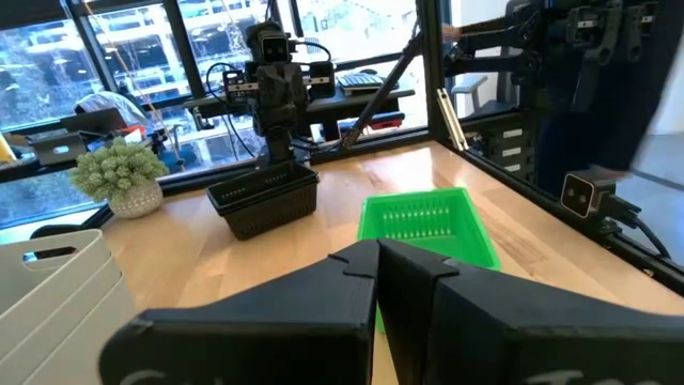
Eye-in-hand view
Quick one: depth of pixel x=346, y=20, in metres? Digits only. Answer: 3.157
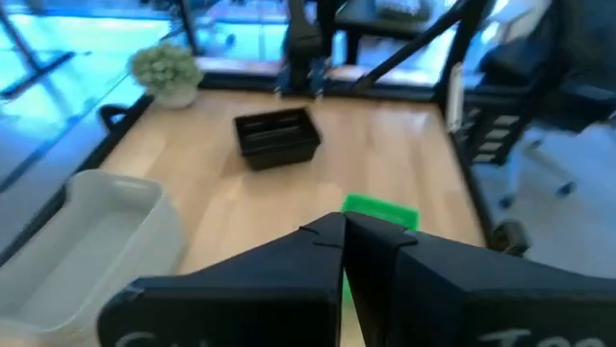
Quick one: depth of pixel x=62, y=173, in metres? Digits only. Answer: 1.570
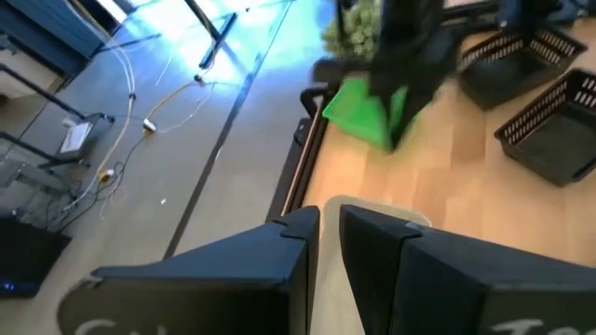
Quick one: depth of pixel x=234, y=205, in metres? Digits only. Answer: 1.629
